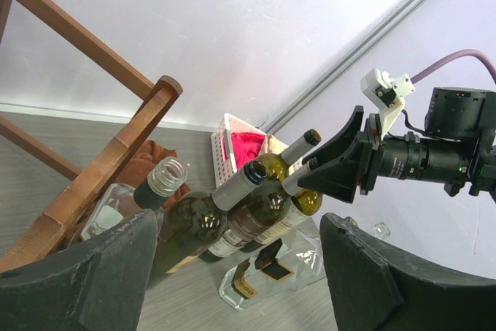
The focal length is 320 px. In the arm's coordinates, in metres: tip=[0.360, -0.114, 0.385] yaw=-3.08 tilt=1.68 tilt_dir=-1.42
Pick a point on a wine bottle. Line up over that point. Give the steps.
Wine bottle: at (193, 228)
Where the gripper would land: below the image
Gap right in the image ≈ 0.070 m
Gap up in the image ≈ 0.143 m
Image right, in the arm's axes = (cos(yaw), sin(yaw)) = (cos(-3.08), sin(-3.08)) = (-0.998, -0.062)
Image up, in the arm's axes = (-sin(yaw), cos(yaw)) = (0.062, -0.998)
Move = gap right × image right + gap up × image up = 0.070 × (-0.998, -0.062) + 0.143 × (0.062, -0.998) = (-0.061, -0.147) m
New position = tip + move = (0.360, -0.114) + (-0.061, -0.147) = (0.299, -0.261) m
Distance to move = √((-0.061)² + (-0.147)²) = 0.159 m
Lined up to begin with (within 0.02 m)? 0.159 ≥ 0.02, so no
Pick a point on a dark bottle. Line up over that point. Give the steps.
Dark bottle: at (277, 162)
Where the gripper would land: below the image
Gap right in the image ≈ 0.197 m
Gap up in the image ≈ 0.329 m
Image right, in the arm's axes = (cos(yaw), sin(yaw)) = (cos(-3.08), sin(-3.08)) = (-0.998, -0.062)
Image up, in the arm's axes = (-sin(yaw), cos(yaw)) = (0.062, -0.998)
Move = gap right × image right + gap up × image up = 0.197 × (-0.998, -0.062) + 0.329 × (0.062, -0.998) = (-0.176, -0.341) m
New position = tip + move = (0.360, -0.114) + (-0.176, -0.341) = (0.184, -0.455) m
Distance to move = √((-0.176)² + (-0.341)²) = 0.384 m
Lined up to begin with (within 0.02 m)? 0.384 ≥ 0.02, so no
